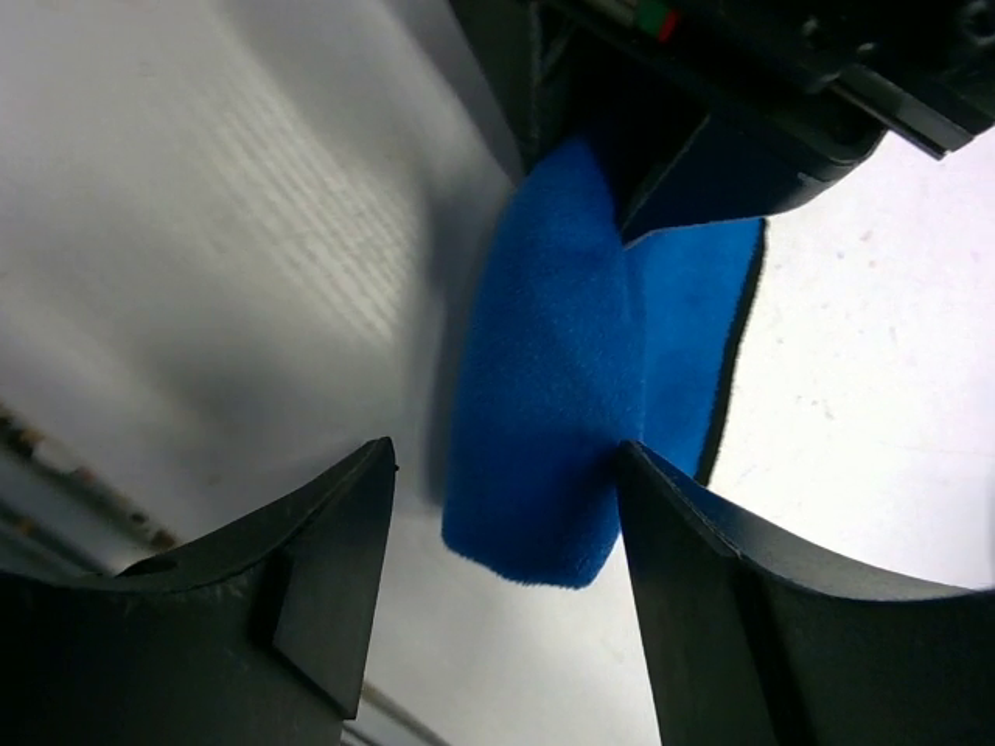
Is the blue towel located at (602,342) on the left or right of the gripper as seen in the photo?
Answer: Pretty sure it's right.
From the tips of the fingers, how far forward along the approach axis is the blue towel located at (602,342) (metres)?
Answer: About 0.021 m.
